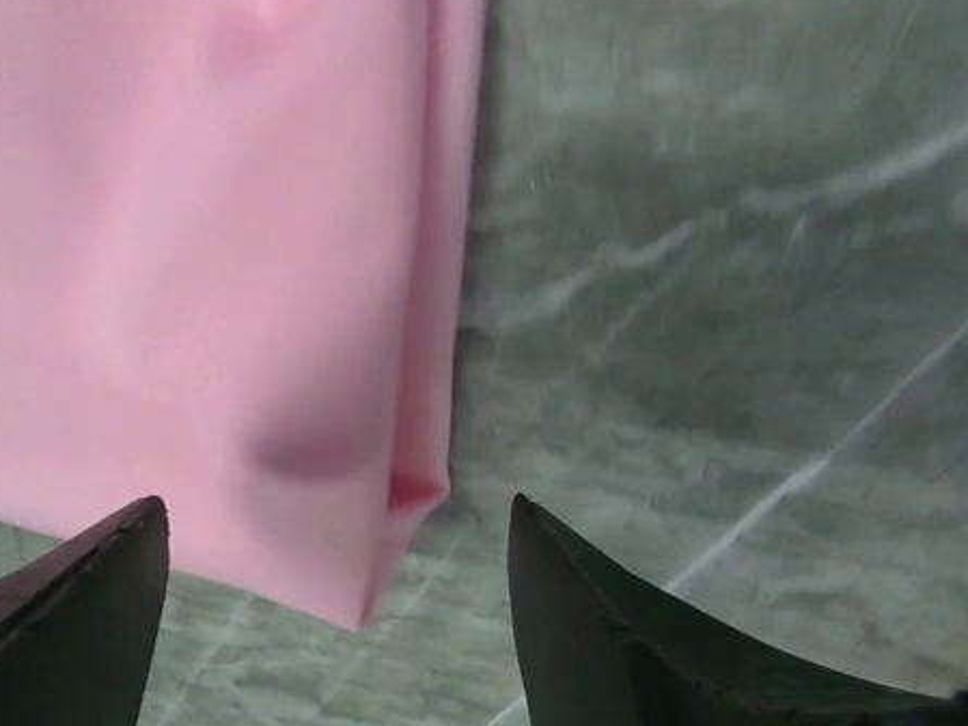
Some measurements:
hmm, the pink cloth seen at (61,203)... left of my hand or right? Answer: Left.
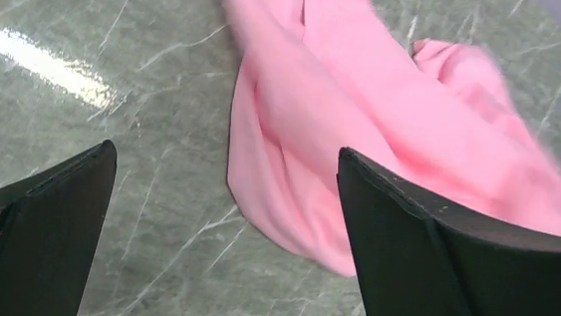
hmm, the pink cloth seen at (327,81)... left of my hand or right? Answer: Right.
